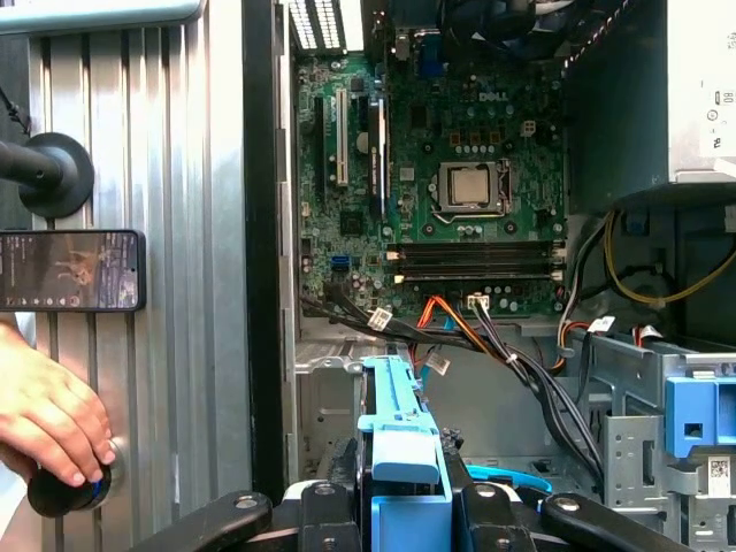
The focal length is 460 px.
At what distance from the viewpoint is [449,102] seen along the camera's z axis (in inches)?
16.40

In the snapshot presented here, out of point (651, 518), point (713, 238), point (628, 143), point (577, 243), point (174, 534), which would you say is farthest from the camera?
point (577, 243)

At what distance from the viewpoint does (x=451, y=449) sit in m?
0.145

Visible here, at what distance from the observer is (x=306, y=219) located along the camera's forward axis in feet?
1.383

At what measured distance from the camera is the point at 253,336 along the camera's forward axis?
26.8 cm

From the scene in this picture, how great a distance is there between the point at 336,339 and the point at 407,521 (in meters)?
0.304

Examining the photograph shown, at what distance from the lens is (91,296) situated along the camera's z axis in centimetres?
43.7

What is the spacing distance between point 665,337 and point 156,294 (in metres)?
0.456

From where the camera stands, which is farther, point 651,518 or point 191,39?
point 191,39

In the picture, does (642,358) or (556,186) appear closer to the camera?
(642,358)

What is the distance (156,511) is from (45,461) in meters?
0.118

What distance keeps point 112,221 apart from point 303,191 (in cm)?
19.6

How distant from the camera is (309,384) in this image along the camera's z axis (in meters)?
0.439

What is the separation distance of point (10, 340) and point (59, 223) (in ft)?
0.401

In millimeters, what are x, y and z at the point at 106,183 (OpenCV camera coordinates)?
(-259, -97, 445)

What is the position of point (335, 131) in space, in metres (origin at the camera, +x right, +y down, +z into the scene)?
(-0.030, -0.138, 0.419)

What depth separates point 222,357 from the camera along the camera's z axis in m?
0.445

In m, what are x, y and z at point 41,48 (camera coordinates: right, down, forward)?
(-0.323, -0.230, 0.445)

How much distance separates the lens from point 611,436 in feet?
0.902

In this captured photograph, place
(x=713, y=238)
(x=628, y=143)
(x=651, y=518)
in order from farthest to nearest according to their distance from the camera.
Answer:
(x=713, y=238)
(x=628, y=143)
(x=651, y=518)

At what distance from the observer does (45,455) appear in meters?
0.390

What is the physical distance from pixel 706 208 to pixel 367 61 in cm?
32.1
